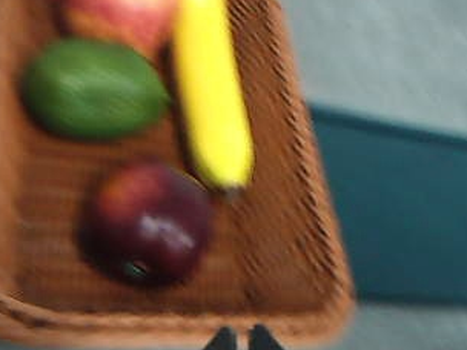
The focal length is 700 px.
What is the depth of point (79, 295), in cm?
35.4
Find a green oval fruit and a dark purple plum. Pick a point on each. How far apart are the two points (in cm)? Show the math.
Green oval fruit: at (96, 88), depth: about 36.9 cm
Dark purple plum: at (148, 220), depth: about 33.7 cm
Offset in the image plane: about 7.5 cm
Depth offset = 36.9 - 33.7 = 3.2 cm
Distance = sqrt(offset in the image plane^2 + depth offset^2) = sqrt(7.5^2 + 3.2^2) = 8.2 cm
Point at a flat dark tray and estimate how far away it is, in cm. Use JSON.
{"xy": [440, 217], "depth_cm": 52.7}
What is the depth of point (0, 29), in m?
0.358
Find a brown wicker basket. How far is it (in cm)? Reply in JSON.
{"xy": [19, 211], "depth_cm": 36.0}
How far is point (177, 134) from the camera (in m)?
0.438
